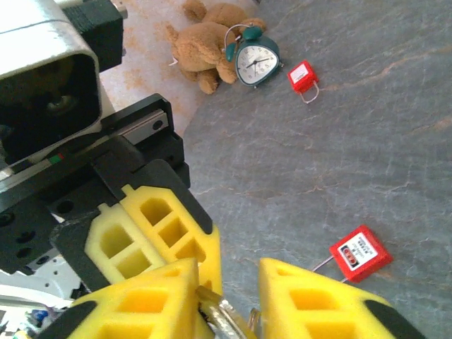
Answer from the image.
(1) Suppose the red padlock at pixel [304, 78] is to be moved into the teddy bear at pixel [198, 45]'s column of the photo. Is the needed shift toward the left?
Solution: yes
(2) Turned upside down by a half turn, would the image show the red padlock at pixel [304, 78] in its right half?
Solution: no
